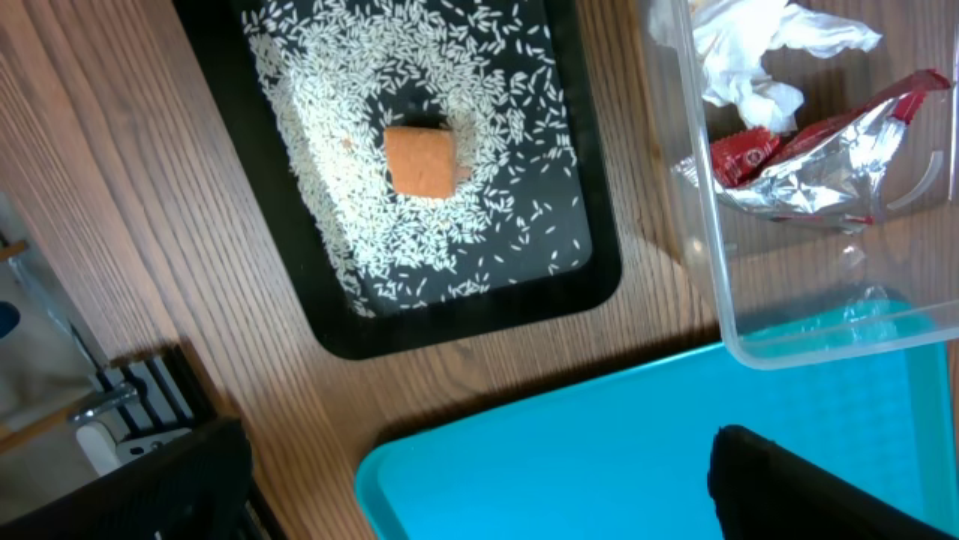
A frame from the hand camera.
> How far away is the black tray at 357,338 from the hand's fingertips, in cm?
I'd put it at 23.3 cm.
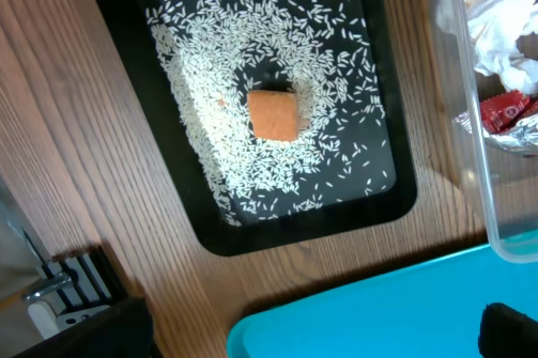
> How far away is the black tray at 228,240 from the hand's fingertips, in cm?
I'd put it at 23.3 cm.
